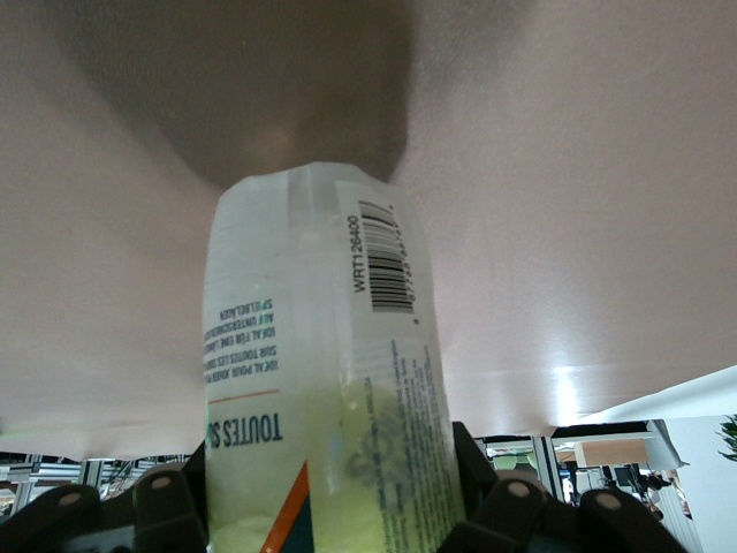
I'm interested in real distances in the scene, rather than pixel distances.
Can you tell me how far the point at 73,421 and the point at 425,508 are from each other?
0.66 m

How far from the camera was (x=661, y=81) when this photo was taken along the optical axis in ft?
0.43

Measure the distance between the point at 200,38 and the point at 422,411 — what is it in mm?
111

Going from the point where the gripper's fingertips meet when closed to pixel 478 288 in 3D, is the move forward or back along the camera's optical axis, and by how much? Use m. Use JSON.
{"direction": "forward", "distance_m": 0.100}

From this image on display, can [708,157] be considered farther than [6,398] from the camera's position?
No

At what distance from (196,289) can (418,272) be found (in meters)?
0.16

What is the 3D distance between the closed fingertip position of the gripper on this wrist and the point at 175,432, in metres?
0.70

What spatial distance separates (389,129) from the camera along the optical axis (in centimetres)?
14.3

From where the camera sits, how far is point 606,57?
12.2 cm

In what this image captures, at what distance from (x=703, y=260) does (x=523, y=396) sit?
416mm

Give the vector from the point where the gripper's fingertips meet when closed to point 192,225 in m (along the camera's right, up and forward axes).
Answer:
(-0.064, 0.086, 0.021)

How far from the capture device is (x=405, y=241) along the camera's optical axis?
5.20 inches

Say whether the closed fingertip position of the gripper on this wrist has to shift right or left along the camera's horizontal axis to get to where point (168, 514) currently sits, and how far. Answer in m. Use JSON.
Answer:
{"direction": "left", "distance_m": 0.034}

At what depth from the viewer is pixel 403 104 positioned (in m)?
0.13

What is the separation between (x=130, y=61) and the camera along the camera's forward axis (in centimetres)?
11.5

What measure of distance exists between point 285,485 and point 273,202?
72 mm

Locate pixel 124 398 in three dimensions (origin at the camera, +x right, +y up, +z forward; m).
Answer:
(-0.270, -0.127, 0.484)

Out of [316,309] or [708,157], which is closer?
[316,309]

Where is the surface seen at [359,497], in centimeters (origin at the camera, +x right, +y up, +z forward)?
(-0.3, -5.0, 10.4)

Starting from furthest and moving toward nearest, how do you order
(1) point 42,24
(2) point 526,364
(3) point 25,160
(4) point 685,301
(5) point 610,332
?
1. (2) point 526,364
2. (5) point 610,332
3. (4) point 685,301
4. (3) point 25,160
5. (1) point 42,24

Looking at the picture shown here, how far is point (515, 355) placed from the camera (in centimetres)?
41.3

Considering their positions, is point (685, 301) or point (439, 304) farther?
point (685, 301)

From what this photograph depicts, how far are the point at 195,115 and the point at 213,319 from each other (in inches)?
2.42

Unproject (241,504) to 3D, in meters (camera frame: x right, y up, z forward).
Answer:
(-0.032, -0.054, 0.107)

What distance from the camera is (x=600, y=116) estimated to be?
0.467ft

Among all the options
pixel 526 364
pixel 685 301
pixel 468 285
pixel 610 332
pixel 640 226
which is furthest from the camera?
pixel 526 364

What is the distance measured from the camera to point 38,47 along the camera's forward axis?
4.34 inches
